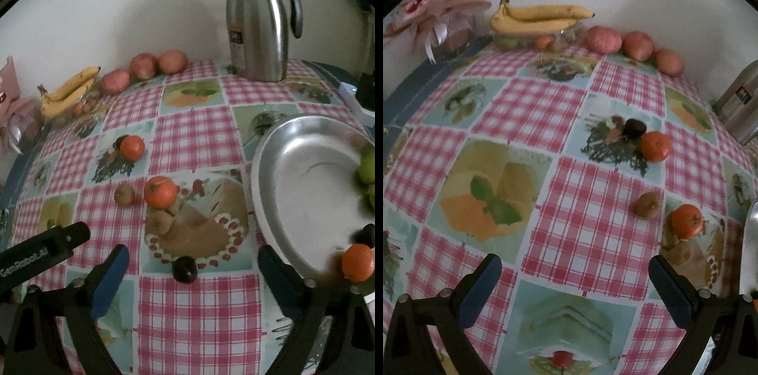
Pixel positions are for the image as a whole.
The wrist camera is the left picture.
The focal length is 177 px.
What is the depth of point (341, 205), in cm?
15.3
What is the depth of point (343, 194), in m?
0.158
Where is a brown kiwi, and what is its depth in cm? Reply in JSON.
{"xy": [124, 194], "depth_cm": 19.5}
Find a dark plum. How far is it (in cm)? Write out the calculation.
Position in the image: (184, 269)
Edges: (172, 272), (197, 268)
Apparent size = √((197 - 172)² + (272 - 268)²) = 25 px
True size ≈ 2.2 cm
Distance = focal length × true size / apparent size = 177 × 2.2 / 25 = 15.6 cm
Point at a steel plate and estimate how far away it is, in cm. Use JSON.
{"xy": [294, 184], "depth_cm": 17.8}
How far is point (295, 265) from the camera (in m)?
0.131
